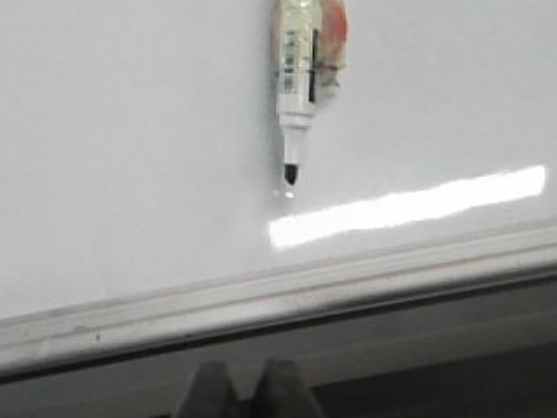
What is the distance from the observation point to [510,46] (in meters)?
0.351

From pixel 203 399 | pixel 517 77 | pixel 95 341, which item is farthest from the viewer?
pixel 517 77

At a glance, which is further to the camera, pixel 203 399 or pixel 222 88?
pixel 222 88

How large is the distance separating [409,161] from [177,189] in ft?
0.305

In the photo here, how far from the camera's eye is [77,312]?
12.93 inches

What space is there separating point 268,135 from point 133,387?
0.113 meters

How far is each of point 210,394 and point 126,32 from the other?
10.28 inches

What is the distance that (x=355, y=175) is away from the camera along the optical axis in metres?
0.342

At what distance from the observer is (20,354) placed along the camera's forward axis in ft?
1.063

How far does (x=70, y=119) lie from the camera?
33.5 centimetres

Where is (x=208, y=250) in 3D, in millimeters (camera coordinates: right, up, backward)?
(-27, -16, -335)

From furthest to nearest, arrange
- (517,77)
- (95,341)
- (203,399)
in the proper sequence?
(517,77)
(95,341)
(203,399)

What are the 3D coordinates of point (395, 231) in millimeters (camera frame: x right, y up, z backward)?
(46, -9, -342)

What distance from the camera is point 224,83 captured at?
0.341 m

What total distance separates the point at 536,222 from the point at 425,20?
3.63 inches

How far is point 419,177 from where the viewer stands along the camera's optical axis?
1.129 ft

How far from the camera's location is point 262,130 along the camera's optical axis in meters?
0.340

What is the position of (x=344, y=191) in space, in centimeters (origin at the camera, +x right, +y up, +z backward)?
(2.6, 0.7, -34.1)

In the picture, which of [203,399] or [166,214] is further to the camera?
[166,214]

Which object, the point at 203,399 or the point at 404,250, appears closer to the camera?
the point at 203,399

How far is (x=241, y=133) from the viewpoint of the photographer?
13.36 inches

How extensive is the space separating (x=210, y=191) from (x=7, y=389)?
10.8 centimetres

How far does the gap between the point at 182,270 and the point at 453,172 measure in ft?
0.374
